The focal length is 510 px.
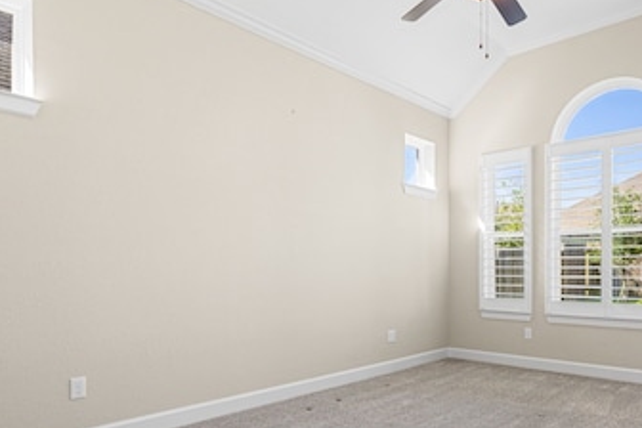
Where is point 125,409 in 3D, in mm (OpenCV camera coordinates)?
(-1253, 1296, 3422)

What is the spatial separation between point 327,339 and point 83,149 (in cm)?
250

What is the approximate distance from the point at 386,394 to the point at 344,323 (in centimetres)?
83

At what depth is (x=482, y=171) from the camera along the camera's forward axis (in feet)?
19.2

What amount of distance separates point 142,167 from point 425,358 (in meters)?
3.63

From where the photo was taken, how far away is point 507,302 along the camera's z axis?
540cm

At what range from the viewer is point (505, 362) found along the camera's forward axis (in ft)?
17.6

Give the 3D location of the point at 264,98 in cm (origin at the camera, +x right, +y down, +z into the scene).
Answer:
(-42, -92, 443)

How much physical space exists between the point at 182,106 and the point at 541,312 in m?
3.94

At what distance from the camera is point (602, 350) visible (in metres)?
4.61

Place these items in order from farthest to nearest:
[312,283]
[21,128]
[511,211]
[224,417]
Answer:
[511,211]
[312,283]
[224,417]
[21,128]

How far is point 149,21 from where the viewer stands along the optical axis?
12.6ft

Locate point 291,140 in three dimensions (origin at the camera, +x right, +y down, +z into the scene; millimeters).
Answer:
(-216, -608, 4587)

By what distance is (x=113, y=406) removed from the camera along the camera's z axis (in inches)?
133

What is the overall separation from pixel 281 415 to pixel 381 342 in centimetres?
166

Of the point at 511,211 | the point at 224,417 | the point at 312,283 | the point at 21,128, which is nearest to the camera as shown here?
the point at 21,128

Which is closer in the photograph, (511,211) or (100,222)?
(100,222)

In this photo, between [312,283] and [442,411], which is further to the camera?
[312,283]

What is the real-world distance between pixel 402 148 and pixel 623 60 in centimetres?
234

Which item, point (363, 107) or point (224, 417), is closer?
point (224, 417)

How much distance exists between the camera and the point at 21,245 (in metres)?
3.14

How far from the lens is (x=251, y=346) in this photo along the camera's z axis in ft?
13.5

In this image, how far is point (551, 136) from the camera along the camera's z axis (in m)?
5.23
